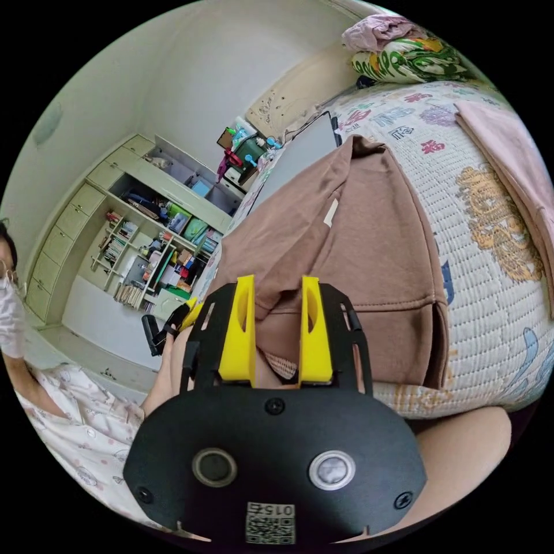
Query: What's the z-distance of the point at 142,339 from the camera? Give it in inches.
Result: About 127 inches
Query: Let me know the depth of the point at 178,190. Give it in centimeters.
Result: About 343 centimeters
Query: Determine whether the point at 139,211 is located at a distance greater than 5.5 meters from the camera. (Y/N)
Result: N
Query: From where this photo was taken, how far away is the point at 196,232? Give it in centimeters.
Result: About 392 centimeters
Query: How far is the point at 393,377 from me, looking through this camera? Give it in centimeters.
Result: About 16 centimeters
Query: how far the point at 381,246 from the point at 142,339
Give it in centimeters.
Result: About 501 centimeters
